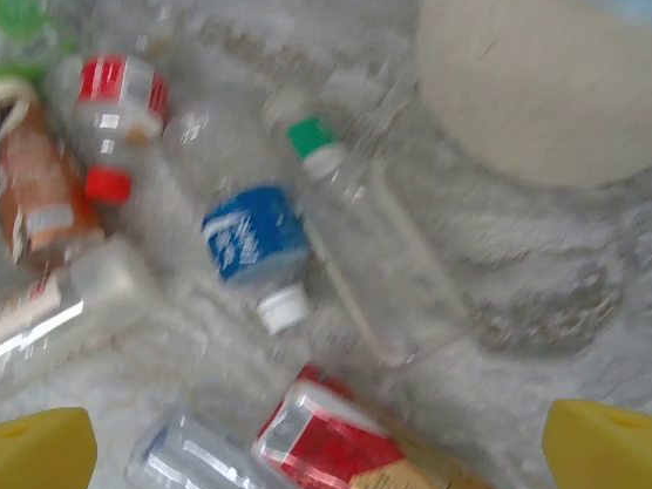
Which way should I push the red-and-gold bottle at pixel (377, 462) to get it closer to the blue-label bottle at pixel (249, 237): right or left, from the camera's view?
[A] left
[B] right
[A]
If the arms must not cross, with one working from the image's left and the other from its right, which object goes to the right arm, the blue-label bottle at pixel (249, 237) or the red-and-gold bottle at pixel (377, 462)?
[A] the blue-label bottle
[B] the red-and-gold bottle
[B]
